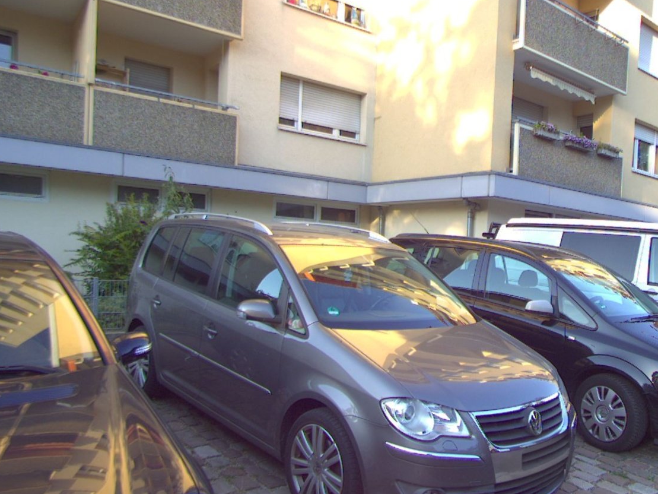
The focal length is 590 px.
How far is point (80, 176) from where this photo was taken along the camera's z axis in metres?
11.8

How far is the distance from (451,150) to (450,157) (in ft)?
0.50

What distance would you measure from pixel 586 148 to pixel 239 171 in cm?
800

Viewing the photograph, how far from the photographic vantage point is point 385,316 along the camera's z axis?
3.78m

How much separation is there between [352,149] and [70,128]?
20.8 ft

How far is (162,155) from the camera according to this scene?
465 inches

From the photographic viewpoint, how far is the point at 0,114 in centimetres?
1078

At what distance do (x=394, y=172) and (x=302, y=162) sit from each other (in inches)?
88.8

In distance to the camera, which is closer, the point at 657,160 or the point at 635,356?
the point at 635,356

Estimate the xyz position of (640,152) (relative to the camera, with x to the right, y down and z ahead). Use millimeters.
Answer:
(8929, -2603, 16139)

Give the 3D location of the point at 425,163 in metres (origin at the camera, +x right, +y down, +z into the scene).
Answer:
(2.26, -1.87, 13.67)

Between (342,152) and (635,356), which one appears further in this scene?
(342,152)

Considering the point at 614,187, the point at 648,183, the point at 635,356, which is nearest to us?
the point at 635,356

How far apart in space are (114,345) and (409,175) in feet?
38.9

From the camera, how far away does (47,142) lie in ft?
35.5

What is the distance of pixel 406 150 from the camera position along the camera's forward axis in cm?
1421

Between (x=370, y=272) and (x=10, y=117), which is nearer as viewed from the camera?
(x=370, y=272)

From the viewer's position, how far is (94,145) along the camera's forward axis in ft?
36.7

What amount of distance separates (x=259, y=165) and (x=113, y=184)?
310 centimetres

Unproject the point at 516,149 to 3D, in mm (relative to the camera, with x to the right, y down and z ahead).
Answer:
(3938, -1959, 12065)

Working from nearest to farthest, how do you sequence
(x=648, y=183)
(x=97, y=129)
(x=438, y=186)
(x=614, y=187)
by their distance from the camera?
1. (x=97, y=129)
2. (x=438, y=186)
3. (x=614, y=187)
4. (x=648, y=183)

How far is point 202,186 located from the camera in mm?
13106

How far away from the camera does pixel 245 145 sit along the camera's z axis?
44.1 ft
